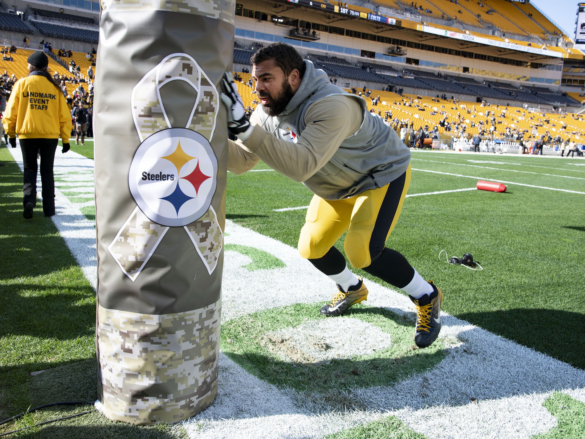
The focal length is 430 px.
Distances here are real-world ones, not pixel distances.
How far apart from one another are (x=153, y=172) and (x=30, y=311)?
5.86 ft

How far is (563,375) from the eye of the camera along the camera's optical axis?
2.41 metres

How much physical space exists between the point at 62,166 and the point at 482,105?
53994mm

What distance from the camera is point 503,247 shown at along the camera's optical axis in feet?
17.1

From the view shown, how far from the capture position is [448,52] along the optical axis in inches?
2275

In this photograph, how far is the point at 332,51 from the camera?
165ft

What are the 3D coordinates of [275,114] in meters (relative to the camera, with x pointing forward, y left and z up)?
(2.60, 0.10, 0.64)

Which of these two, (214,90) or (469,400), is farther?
(469,400)

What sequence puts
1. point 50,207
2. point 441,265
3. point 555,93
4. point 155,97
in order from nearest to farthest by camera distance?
point 155,97
point 441,265
point 50,207
point 555,93

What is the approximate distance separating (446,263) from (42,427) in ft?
12.4

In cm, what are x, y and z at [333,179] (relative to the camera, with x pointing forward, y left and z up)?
(275, -26, 26)

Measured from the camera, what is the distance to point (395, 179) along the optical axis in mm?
2869

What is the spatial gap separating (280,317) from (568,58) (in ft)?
243

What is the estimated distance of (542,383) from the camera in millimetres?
2329

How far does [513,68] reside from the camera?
204 feet

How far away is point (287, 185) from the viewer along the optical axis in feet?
31.2

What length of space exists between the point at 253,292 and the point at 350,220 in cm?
105

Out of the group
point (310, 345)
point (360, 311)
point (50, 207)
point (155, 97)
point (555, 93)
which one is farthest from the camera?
point (555, 93)

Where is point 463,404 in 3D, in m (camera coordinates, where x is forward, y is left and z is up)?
(2.12, -0.84, -0.91)

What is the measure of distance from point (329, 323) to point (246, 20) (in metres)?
47.1

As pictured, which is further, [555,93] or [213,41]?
[555,93]

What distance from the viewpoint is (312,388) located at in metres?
2.18

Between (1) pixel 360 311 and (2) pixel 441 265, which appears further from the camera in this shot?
(2) pixel 441 265
